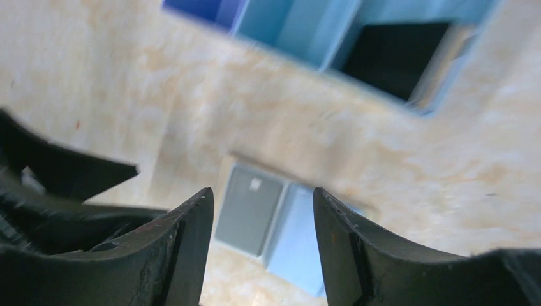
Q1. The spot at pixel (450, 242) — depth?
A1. Close to 23.3 cm.

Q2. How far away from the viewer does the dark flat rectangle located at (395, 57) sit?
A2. 21.6 cm.

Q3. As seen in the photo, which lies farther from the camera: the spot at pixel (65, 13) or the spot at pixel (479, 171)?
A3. The spot at pixel (65, 13) lies farther out.

